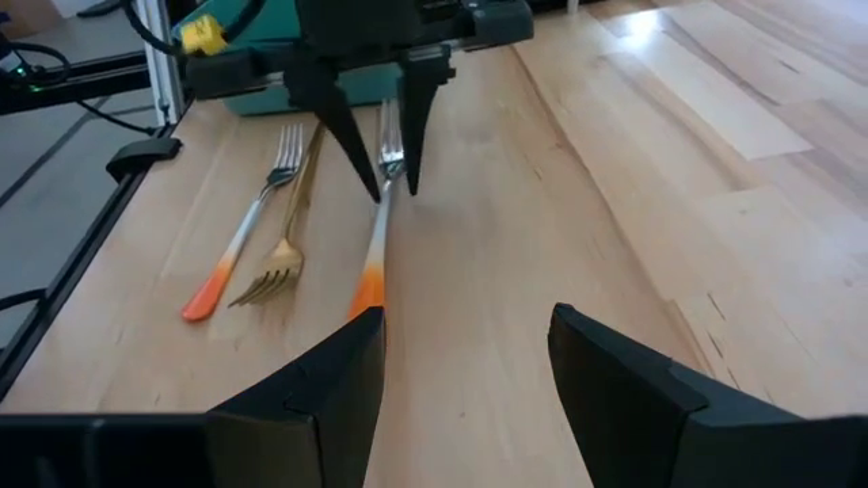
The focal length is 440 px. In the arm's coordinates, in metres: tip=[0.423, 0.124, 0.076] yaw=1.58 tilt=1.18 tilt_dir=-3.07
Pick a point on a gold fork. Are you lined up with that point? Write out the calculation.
Gold fork: at (281, 265)
Spot straight below the gripper: (494, 459)
Gap right in the picture ≈ -0.113 m
Gap up in the picture ≈ 0.115 m
Picture right, in the arm's axes = (cos(yaw), sin(yaw)) = (cos(1.58), sin(1.58)) = (-0.009, 1.000)
Picture up, in the arm's axes = (-sin(yaw), cos(yaw)) = (-1.000, -0.009)
Move = gap right · picture right + gap up · picture up = -0.113 · (-0.009, 1.000) + 0.115 · (-1.000, -0.009) = (-0.114, -0.114) m
Target = tip + move = (0.423, 0.124) + (-0.114, -0.114) = (0.309, 0.010) m
Distance to move = √((-0.114)² + (-0.114)²) = 0.161 m
Lined up (within 0.02 m)? 0.161 ≥ 0.02, so no
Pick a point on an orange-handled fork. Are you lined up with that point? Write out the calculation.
Orange-handled fork: at (200, 307)
Spot straight below the gripper: (494, 459)
Gap right in the picture ≈ -0.154 m
Gap up in the picture ≈ 0.088 m
Picture right, in the arm's axes = (cos(yaw), sin(yaw)) = (cos(1.58), sin(1.58)) = (-0.009, 1.000)
Picture up, in the arm's axes = (-sin(yaw), cos(yaw)) = (-1.000, -0.009)
Move = gap right · picture right + gap up · picture up = -0.154 · (-0.009, 1.000) + 0.088 · (-1.000, -0.009) = (-0.087, -0.155) m
Target = tip + move = (0.423, 0.124) + (-0.087, -0.155) = (0.336, -0.031) m
Distance to move = √((-0.087)² + (-0.155)²) = 0.178 m
Lined up (within 0.02 m)? 0.178 ≥ 0.02, so no
